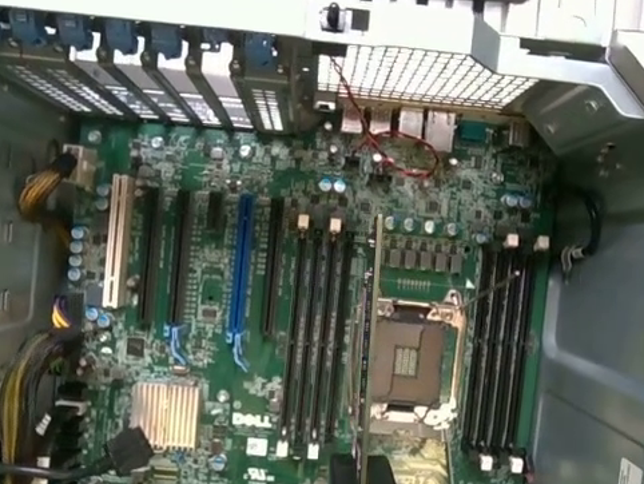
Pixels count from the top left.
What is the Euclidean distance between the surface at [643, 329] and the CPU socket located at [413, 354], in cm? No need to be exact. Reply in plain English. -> A string stretched from the surface at [643, 329] to the CPU socket located at [413, 354] would measure 14 centimetres.
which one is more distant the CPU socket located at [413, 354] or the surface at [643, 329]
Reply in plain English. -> Between the CPU socket located at [413, 354] and the surface at [643, 329], the one lying at greater depth is the CPU socket located at [413, 354].
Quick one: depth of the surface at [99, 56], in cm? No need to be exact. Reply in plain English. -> From the viewpoint of this photo, the surface at [99, 56] is 25 centimetres away.
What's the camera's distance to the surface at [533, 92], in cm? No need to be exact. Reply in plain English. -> The surface at [533, 92] has a depth from the camera of 29 centimetres.
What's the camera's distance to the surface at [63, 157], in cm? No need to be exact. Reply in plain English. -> The surface at [63, 157] has a depth from the camera of 30 centimetres.
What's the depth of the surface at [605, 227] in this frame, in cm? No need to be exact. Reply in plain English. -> The camera's distance to the surface at [605, 227] comes out to 30 centimetres.
